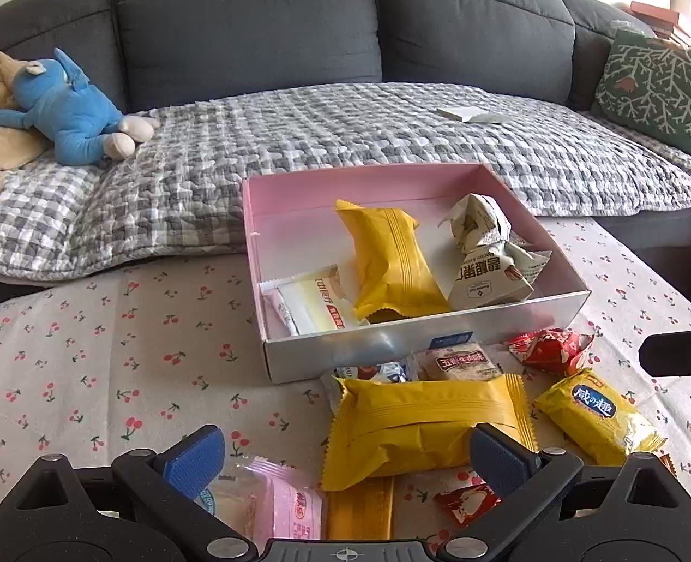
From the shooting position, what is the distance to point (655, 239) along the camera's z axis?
1.945 feet

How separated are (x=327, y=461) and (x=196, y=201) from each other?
302 millimetres

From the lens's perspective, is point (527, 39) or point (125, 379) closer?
point (125, 379)

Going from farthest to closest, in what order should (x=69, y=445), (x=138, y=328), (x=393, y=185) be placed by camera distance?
1. (x=393, y=185)
2. (x=138, y=328)
3. (x=69, y=445)

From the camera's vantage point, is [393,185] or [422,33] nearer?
[393,185]

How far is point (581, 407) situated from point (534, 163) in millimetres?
362

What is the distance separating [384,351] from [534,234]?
7.53 inches

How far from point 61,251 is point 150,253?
0.413 feet

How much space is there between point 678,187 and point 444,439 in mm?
734

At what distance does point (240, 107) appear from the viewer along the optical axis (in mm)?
661

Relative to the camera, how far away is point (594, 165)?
0.514m

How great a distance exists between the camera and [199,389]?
10.38 inches

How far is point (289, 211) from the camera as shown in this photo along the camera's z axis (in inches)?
15.82

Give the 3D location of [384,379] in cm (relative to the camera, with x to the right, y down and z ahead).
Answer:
(2.4, 6.0, 24.2)

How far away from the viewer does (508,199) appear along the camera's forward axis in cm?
37.7

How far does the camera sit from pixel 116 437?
0.226 meters

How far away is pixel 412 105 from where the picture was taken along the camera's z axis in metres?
0.646

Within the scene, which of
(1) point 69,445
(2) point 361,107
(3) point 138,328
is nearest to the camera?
(1) point 69,445

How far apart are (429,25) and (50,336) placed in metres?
0.951

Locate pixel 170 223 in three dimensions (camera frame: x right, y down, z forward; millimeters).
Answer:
(-172, -60, 376)

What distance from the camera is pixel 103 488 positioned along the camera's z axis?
75 millimetres

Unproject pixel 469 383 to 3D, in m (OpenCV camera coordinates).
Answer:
(0.067, 0.054, 0.208)

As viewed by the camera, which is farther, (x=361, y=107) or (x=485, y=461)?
(x=361, y=107)
